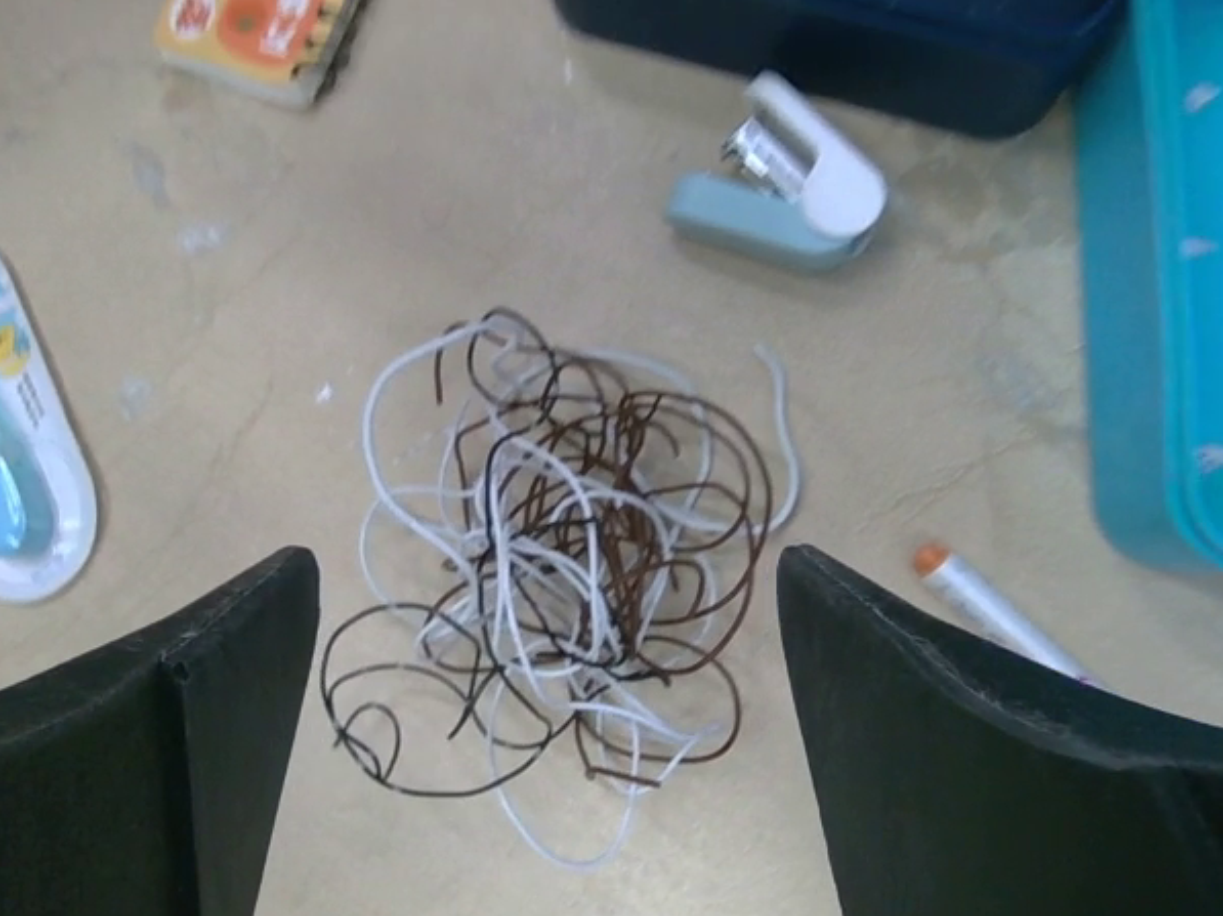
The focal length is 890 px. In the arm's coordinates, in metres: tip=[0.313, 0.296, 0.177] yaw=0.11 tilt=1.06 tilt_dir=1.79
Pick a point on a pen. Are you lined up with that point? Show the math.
Pen: at (951, 578)
Where the gripper would land if it went straight down: (647, 583)
Gap right in the image ≈ 0.098 m
Gap up in the image ≈ 0.000 m
Image right, in the arm's axes = (cos(yaw), sin(yaw)) = (cos(0.11), sin(0.11)) = (0.994, 0.110)
Image up, in the arm's axes = (-sin(yaw), cos(yaw)) = (-0.110, 0.994)
Move = gap right · image right + gap up · image up = 0.098 · (0.994, 0.110) + 0.000 · (-0.110, 0.994) = (0.097, 0.011) m
Target = tip + move = (0.313, 0.296) + (0.097, 0.011) = (0.410, 0.307) m
Distance to move = √(0.097² + 0.011²) = 0.098 m
Lined up (within 0.02 m)? 0.098 ≥ 0.02, so no
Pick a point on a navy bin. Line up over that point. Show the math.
Navy bin: at (951, 46)
Where the gripper would land if it went straight down: (647, 583)
Gap right in the image ≈ 0.098 m
Gap up in the image ≈ 0.152 m
Image right, in the arm's axes = (cos(yaw), sin(yaw)) = (cos(0.11), sin(0.11)) = (0.994, 0.110)
Image up, in the arm's axes = (-sin(yaw), cos(yaw)) = (-0.110, 0.994)
Move = gap right · image right + gap up · image up = 0.098 · (0.994, 0.110) + 0.152 · (-0.110, 0.994) = (0.081, 0.162) m
Target = tip + move = (0.313, 0.296) + (0.081, 0.162) = (0.394, 0.458) m
Distance to move = √(0.081² + 0.162²) = 0.181 m
Lined up already (within 0.02 m)? 0.181 ≥ 0.02, so no
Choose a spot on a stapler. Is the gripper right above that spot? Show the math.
Stapler: at (789, 212)
Where the gripper would land if it went straight down: (647, 583)
Gap right in the image ≈ 0.052 m
Gap up in the image ≈ 0.117 m
Image right, in the arm's axes = (cos(yaw), sin(yaw)) = (cos(0.11), sin(0.11)) = (0.994, 0.110)
Image up, in the arm's axes = (-sin(yaw), cos(yaw)) = (-0.110, 0.994)
Move = gap right · image right + gap up · image up = 0.052 · (0.994, 0.110) + 0.117 · (-0.110, 0.994) = (0.039, 0.122) m
Target = tip + move = (0.313, 0.296) + (0.039, 0.122) = (0.352, 0.418) m
Distance to move = √(0.039² + 0.122²) = 0.128 m
Lined up (within 0.02 m)? 0.128 ≥ 0.02, so no
